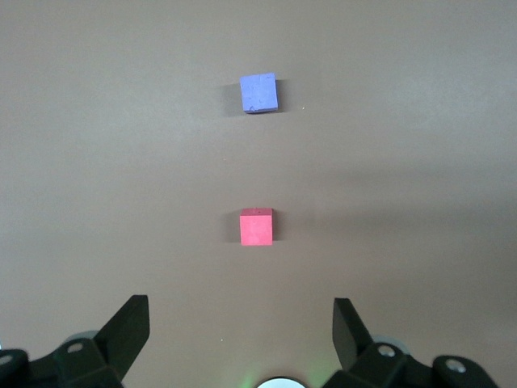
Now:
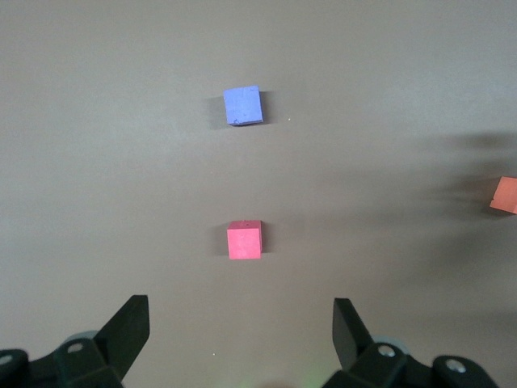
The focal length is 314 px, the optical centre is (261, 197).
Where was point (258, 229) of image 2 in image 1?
[270, 217]
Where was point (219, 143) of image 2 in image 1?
[233, 130]
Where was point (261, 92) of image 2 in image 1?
[276, 80]
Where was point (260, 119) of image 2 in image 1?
[275, 106]
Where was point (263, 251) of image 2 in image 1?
[275, 239]
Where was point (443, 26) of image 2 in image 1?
[460, 17]
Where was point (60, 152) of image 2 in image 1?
[74, 136]
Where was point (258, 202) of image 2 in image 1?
[270, 190]
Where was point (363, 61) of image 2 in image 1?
[378, 51]
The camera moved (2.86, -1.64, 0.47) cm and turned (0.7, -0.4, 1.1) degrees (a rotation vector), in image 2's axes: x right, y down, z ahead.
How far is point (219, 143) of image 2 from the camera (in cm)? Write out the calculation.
Match in image 1: (233, 130)
Lens distortion: small
Corrected for the turn = (233, 130) rotated by (-0.7, 0.4, -1.1) degrees = (234, 135)
Disparity in x = 234 - 219 = 15 px
Pixels from centre = 234 - 261 = -27 px
Depth = (focal length × move right - pixels from centre × move ahead) / disparity = (314 × 2.86 - (-27) × 0.47) / 15 = (898.04 - (-12.69)) / 15 = 910.73 / 15 = 60.7 cm
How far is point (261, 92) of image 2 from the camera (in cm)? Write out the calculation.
Match in image 1: (276, 80)
Lens distortion: small
Corrected for the turn = (276, 80) rotated by (-0.7, 0.4, -1.1) degrees = (276, 84)
Disparity in x = 276 - 261 = 15 px
Pixels from centre = 276 - 261 = 15 px
Depth = (focal length × move right - pixels from centre × move ahead) / disparity = (314 × 2.86 - 15 × 0.47) / 15 = (898.04 - 7.05) / 15 = 890.99 / 15 = 59.4 cm
